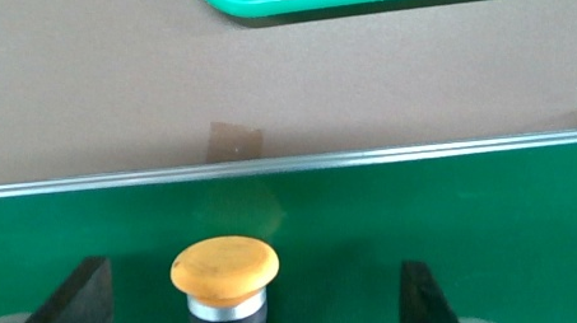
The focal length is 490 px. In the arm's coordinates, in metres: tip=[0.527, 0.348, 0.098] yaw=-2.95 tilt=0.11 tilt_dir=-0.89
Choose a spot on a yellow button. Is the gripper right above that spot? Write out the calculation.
Yellow button: at (222, 270)
Going straight down, the gripper lands at: (260, 270)
Offset right in the image ≈ -0.012 m
Offset up in the image ≈ 0.000 m
Image right, in the arm's axes = (cos(yaw), sin(yaw)) = (cos(-2.95), sin(-2.95)) = (-0.982, -0.190)
Image up, in the arm's axes = (-sin(yaw), cos(yaw)) = (0.190, -0.982)
Move = offset right × image right + offset up × image up = -0.012 × (-0.982, -0.190) + 0.000 × (0.190, -0.982) = (0.012, 0.002) m
Target = tip + move = (0.527, 0.348) + (0.012, 0.002) = (0.539, 0.350) m
Length of the move = √(0.012² + 0.002²) = 0.012 m
Lined up (within 0.02 m)? 0.012 < 0.02, so yes
